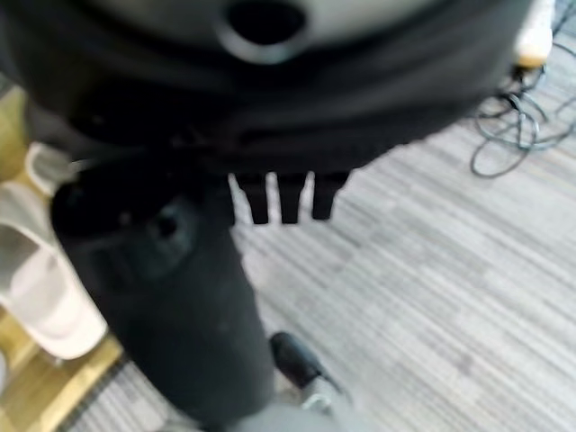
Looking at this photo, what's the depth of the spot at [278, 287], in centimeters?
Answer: It's roughly 56.4 centimeters from the lens.
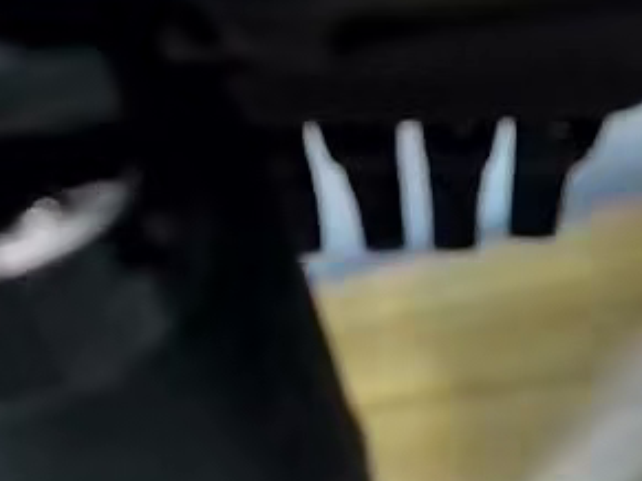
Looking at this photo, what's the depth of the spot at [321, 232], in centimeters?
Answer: It's roughly 12.1 centimeters from the lens.
